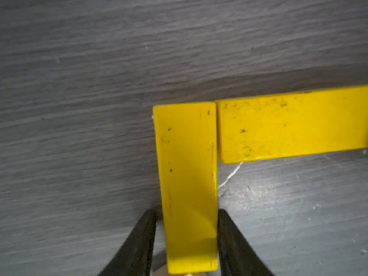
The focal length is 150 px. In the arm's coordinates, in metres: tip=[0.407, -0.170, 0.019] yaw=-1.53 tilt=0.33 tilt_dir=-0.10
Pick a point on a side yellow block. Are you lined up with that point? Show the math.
Side yellow block: at (187, 154)
Where the gripper would land: (182, 219)
Error right in the image ≈ 0.002 m
Error up in the image ≈ 0.044 m
Image right, in the arm's axes = (cos(yaw), sin(yaw)) = (cos(-1.53), sin(-1.53)) = (0.041, -0.999)
Image up, in the arm's axes = (-sin(yaw), cos(yaw)) = (0.999, 0.041)
Move = error right × image right + error up × image up = 0.002 × (0.041, -0.999) + 0.044 × (0.999, 0.041) = (0.044, 0.000) m
Target = tip + move = (0.407, -0.170) + (0.044, 0.000) = (0.451, -0.170) m
Distance to move = √(0.044² + 0.000²) = 0.044 m
Lined up (within 0.02 m)? 0.044 ≥ 0.02, so no
